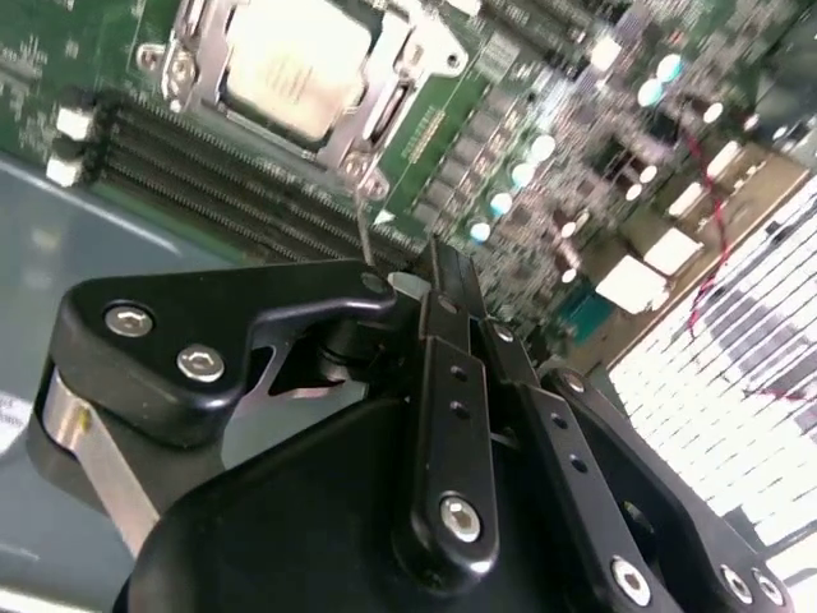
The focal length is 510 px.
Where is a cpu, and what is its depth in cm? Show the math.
Position in the image: (295, 65)
Edge pixels: (228, 26), (359, 100)
Apparent size = √((359 - 228)² + (100 - 26)²) = 150 px
Real size ≈ 5.0 cm
Depth = focal length × real size / apparent size = 510 × 5.0 / 150 = 17.0 cm
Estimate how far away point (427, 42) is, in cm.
17.5
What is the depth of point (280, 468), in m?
0.066
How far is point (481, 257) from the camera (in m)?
0.223
